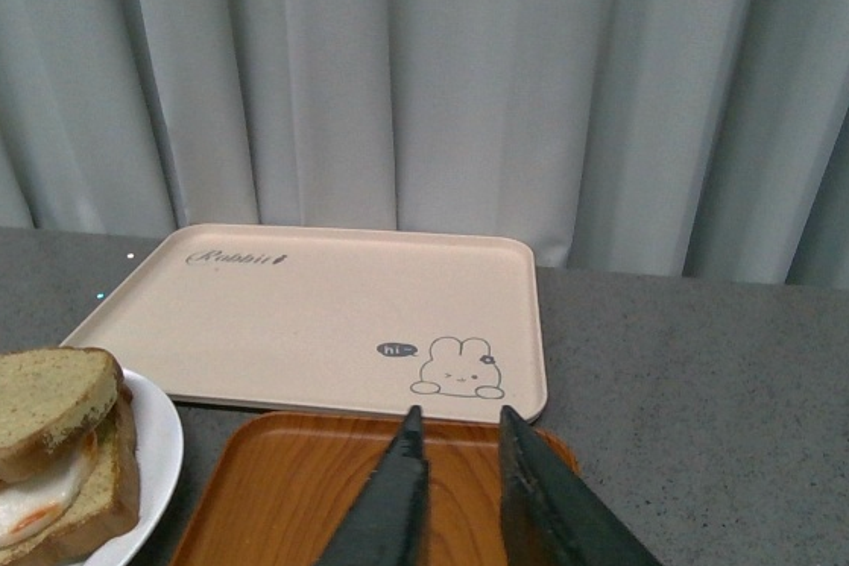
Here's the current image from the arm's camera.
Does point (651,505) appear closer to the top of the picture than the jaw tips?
no
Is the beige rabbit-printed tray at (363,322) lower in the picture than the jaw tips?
no
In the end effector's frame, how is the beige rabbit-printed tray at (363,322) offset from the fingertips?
3.8 cm left, 21.5 cm down and 35.3 cm forward
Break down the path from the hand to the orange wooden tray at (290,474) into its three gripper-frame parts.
7.5 cm left, 21.9 cm down and 18.9 cm forward
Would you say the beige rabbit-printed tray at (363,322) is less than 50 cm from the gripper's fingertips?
yes
